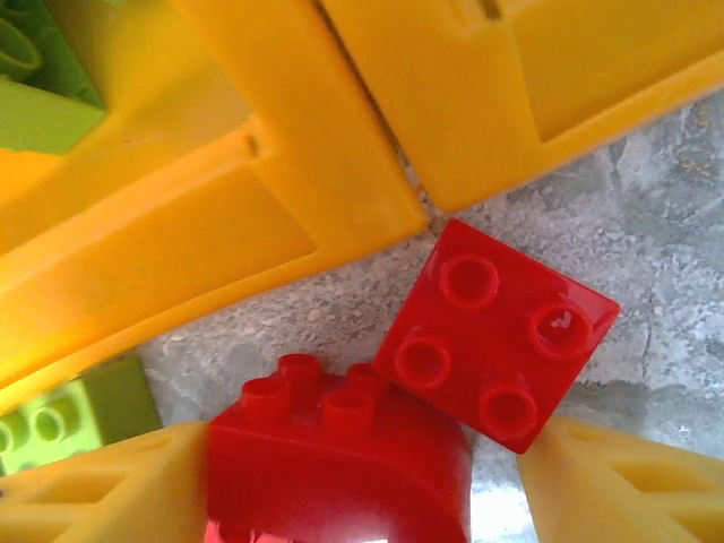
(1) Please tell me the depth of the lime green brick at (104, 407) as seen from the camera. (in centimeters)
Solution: The lime green brick at (104, 407) sits about 10.5 cm away.
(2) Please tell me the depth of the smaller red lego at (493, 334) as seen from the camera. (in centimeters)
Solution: The smaller red lego at (493, 334) sits about 7.5 cm away.
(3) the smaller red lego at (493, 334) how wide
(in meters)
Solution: I'd put it at 0.031 m.
